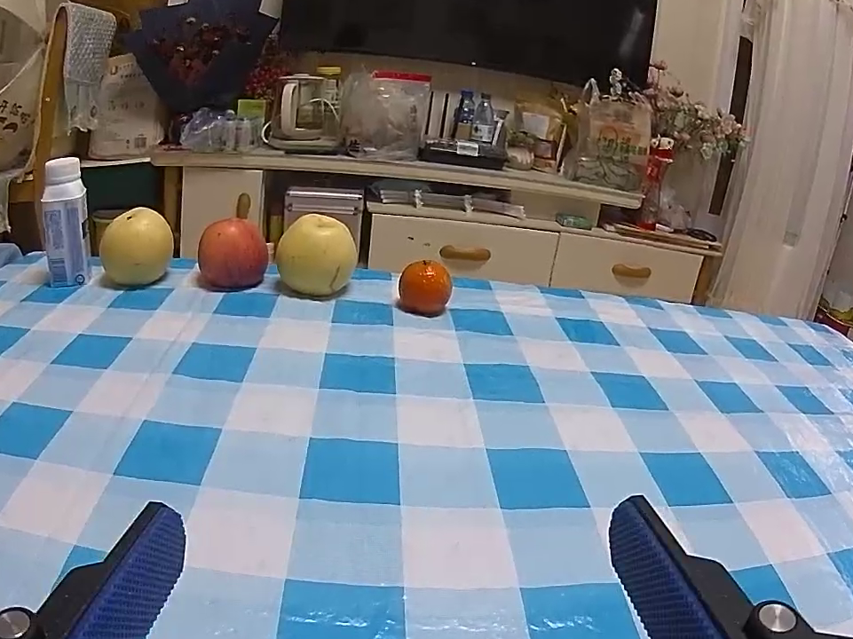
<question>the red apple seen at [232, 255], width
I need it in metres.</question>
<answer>0.070</answer>
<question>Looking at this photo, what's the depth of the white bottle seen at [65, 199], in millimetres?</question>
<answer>470</answer>
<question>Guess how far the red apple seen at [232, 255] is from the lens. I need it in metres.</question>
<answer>0.516</answer>
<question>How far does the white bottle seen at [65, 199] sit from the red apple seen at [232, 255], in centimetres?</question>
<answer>19.6</answer>
